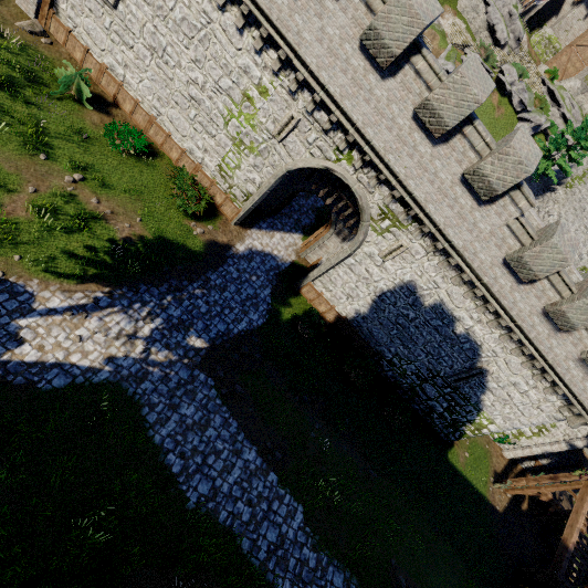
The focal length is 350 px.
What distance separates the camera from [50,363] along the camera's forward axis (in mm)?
11173

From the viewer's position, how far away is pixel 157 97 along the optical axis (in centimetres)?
1655

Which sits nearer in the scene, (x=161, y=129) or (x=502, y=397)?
(x=161, y=129)

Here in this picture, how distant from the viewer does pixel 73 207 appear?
13752mm

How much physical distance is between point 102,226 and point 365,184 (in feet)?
36.0

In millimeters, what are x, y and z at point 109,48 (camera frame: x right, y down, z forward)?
(-8344, -11223, 15981)

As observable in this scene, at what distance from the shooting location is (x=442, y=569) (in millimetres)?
16868

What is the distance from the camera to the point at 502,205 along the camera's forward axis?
13210 mm

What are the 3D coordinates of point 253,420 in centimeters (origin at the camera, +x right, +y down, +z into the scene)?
(-156, 497, 1424)

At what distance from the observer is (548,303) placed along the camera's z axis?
1480 cm

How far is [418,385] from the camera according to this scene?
2118cm

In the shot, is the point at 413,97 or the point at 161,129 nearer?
the point at 413,97

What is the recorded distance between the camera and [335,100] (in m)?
13.2

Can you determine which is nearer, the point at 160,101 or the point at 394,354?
the point at 160,101

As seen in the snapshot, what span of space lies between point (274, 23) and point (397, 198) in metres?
8.08

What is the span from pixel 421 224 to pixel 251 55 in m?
9.91

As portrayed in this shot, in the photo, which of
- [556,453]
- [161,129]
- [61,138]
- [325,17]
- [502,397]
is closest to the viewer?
[325,17]

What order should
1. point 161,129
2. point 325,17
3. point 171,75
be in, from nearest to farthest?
1. point 325,17
2. point 171,75
3. point 161,129

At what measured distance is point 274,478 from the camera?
43.6ft

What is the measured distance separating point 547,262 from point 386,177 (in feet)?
23.4

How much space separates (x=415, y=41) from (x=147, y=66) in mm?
11705

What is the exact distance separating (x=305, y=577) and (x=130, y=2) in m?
22.7

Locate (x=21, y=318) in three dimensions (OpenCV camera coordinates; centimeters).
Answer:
(-834, 73, 1118)
